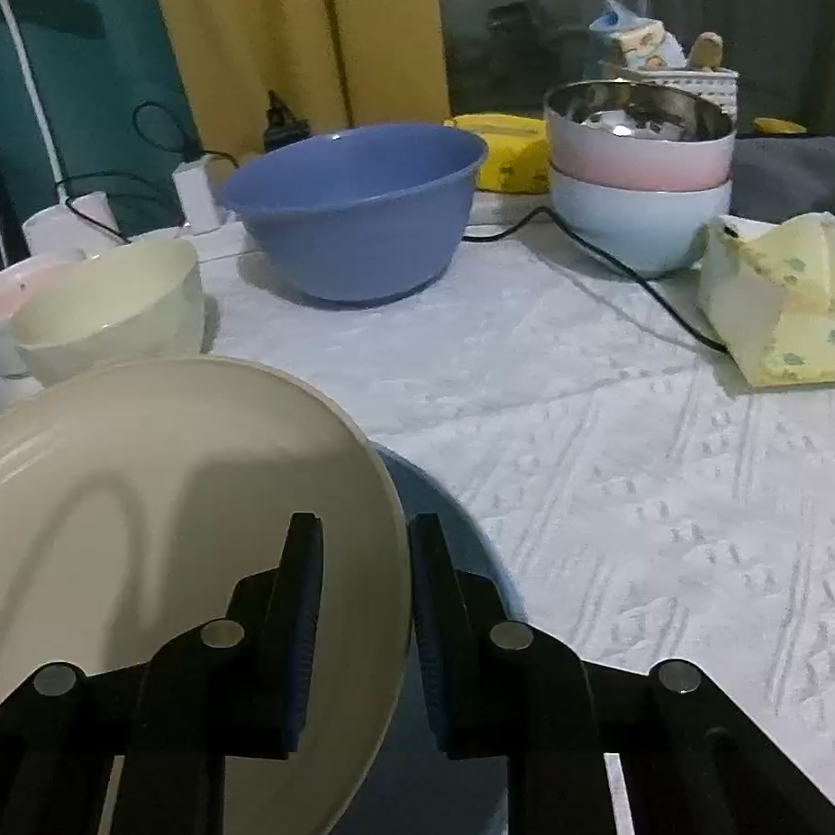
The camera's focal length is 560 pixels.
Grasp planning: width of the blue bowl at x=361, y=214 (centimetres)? around 12.0 centimetres
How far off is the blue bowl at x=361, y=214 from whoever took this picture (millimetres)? around 262 millimetres
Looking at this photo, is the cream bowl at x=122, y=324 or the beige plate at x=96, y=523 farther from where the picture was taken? the cream bowl
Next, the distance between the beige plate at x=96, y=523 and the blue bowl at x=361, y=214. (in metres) around 0.183 metres
